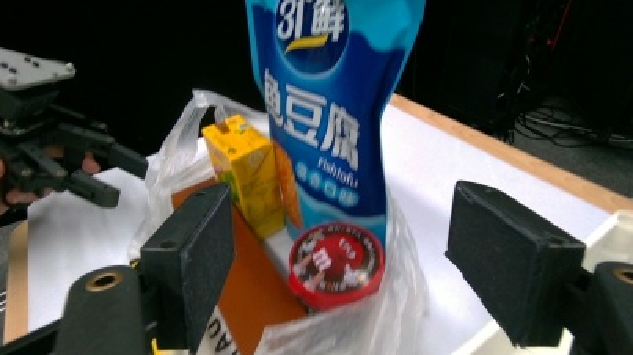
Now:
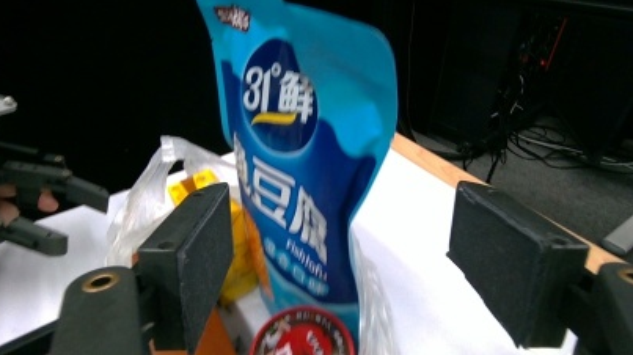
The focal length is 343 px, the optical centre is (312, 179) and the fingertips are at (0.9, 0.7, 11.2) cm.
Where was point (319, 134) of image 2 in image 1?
[350, 47]
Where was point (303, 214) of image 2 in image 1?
[335, 128]
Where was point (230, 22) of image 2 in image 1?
out of view
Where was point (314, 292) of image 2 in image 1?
[345, 204]
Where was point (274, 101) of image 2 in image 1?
[307, 26]
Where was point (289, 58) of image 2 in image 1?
out of view
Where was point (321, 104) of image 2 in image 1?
[352, 18]
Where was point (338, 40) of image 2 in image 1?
out of view
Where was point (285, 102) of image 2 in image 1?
[317, 25]
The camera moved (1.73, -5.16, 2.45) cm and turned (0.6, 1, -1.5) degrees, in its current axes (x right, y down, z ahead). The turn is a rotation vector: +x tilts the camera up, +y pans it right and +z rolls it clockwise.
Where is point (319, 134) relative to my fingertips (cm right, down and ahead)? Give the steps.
Same point in image 1: (350, 47)
Lens distortion: small
Without the rotation = (350, 47) rotated by (-0.6, -1, 1.5) degrees = (347, 52)
Parallax in y = 52 − 134 = -82 px
Pixels from centre = 52 − 179 = -127 px
Depth = (focal length × move down − pixels from centre × move ahead) / parallax = (343 × (-5.16) − (-127) × 2.45) / (-82) = (-1769.88 − (-311.15)) / (-82) = -1458.73 / (-82) = 17.8 cm
Right of the camera = (x − centre x) × depth / focal length = (319 − 312) × 17.8 / 343 = 0.4 cm
Down from the camera = (y − centre y) × depth / focal length = (134 − 179) × 17.8 / 343 = -2.3 cm
Offset = (right, down, depth) − fingertips = (0.4, -2.3, 17.8) − (0.9, 0.7, 11.2) = (-0.5, -3.0, 6.6) cm
Between the fingers? no
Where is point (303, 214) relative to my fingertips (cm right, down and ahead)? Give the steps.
Same point in image 1: (335, 128)
Lens distortion: small
Without the rotation = (335, 128) rotated by (-0.6, -1, 1.5) degrees = (330, 132)
Parallax in y = 132 − 214 = -82 px
Pixels from centre = 132 − 179 = -47 px
Depth = (focal length × move down − pixels from centre × move ahead) / parallax = (343 × (-5.16) − (-47) × 2.45) / (-82) = (-1769.88 − (-115.15)) / (-82) = -1654.73 / (-82) = 20.2 cm
Right of the camera = (x − centre x) × depth / focal length = (303 − 312) × 20.2 / 343 = -0.5 cm
Down from the camera = (y − centre y) × depth / focal length = (214 − 179) × 20.2 / 343 = 2.1 cm
Offset = (right, down, depth) − fingertips = (-0.5, 2.1, 20.2) − (0.9, 0.7, 11.2) = (-1.4, 1.4, 9.0) cm
Between the fingers? no
